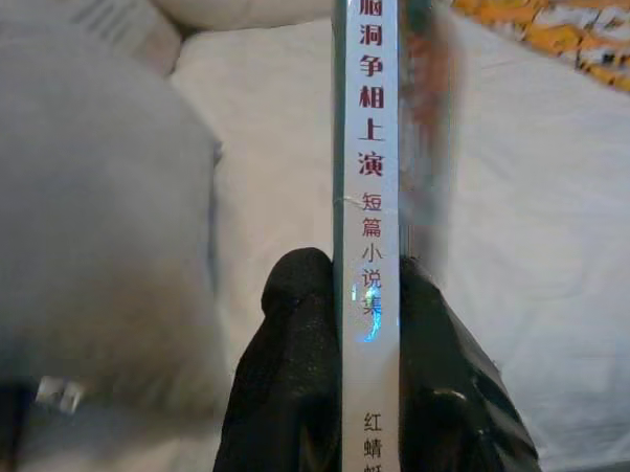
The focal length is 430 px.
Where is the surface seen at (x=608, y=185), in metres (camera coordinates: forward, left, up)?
(0.469, -0.324, 0.055)

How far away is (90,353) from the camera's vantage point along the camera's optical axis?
0.233m

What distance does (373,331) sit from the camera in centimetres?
6.9

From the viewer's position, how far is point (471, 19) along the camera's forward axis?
0.947 metres

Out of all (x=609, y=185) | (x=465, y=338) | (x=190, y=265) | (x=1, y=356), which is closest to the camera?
(x=465, y=338)

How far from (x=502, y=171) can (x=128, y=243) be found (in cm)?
42.0

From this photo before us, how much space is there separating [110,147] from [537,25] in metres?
0.882

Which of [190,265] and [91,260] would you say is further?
[190,265]

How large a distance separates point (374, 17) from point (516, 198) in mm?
437

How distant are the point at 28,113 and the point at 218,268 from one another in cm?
19.4

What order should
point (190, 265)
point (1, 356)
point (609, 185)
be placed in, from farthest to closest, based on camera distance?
point (609, 185), point (190, 265), point (1, 356)

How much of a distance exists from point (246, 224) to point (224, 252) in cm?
4.7

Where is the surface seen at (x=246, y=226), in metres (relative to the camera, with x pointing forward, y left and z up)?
(0.461, 0.074, 0.009)

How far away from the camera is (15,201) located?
0.825 ft

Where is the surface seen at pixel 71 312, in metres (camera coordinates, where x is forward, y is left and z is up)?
(0.236, 0.135, -0.042)

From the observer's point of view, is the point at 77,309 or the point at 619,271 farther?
the point at 619,271

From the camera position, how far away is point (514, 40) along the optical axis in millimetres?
832

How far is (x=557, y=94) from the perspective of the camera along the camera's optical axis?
25.44 inches

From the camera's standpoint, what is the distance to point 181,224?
0.345 m

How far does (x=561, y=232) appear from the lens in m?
0.420

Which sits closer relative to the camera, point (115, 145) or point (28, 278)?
point (28, 278)

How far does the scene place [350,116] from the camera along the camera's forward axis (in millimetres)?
77

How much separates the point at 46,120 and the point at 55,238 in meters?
0.111
